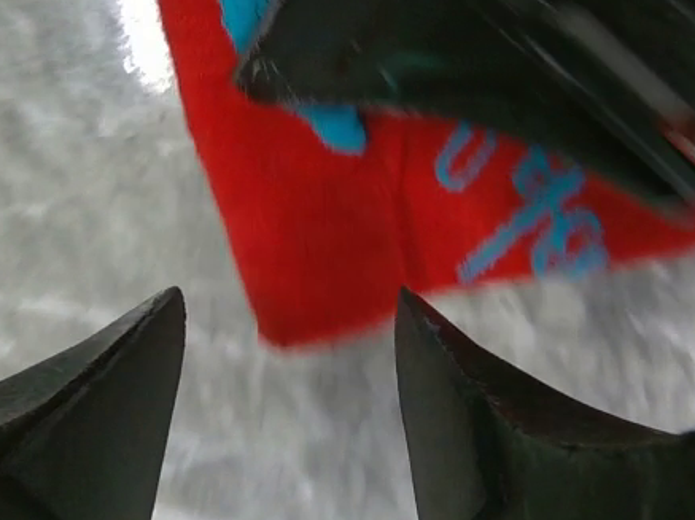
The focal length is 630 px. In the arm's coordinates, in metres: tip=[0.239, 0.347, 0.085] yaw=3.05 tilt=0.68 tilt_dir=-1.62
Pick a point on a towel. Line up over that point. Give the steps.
Towel: at (328, 223)
Going straight down, the gripper lands at: (300, 249)
Offset right in the image ≈ 0.009 m
Offset up in the image ≈ 0.009 m
Image right, in the arm's axes = (cos(yaw), sin(yaw)) = (cos(3.05), sin(3.05)) = (-0.996, 0.091)
Image up, in the arm's axes = (-sin(yaw), cos(yaw)) = (-0.091, -0.996)
Move = offset right × image right + offset up × image up = 0.009 × (-0.996, 0.091) + 0.009 × (-0.091, -0.996) = (-0.010, -0.008) m
Target = tip + move = (0.239, 0.347) + (-0.010, -0.008) = (0.229, 0.339) m
Distance to move = √((-0.010)² + (-0.008)²) = 0.013 m
Already lined up (within 0.02 m)? 0.013 < 0.02, so yes
